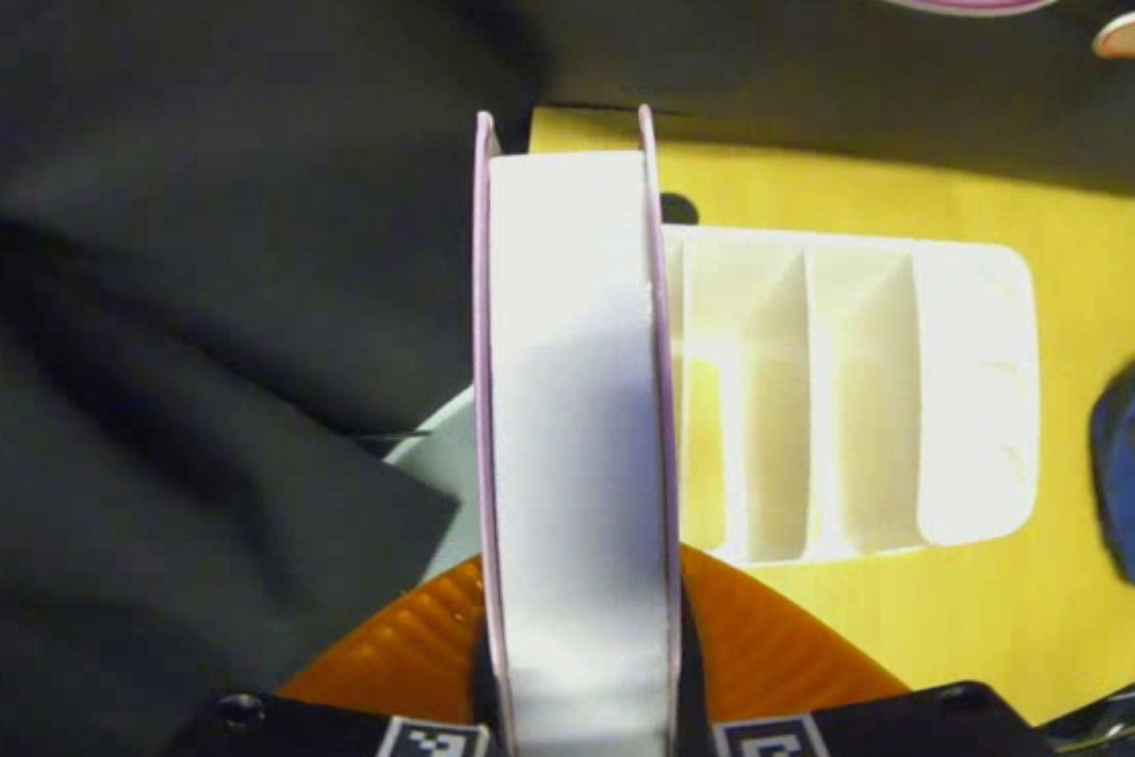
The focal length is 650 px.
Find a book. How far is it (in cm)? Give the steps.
Position in the image: (578, 469)
Opposite edges: (478, 487), (675, 480)
Span in the image = sqrt((675 - 478)^2 + (487 - 480)^2) = 197 px
Real span ≈ 3.5 cm
Distance = focal length * real span / span in the image = 650 * 3.5 / 197 = 11.5 cm
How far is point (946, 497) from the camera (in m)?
0.366
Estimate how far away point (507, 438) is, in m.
0.114
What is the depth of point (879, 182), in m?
0.656
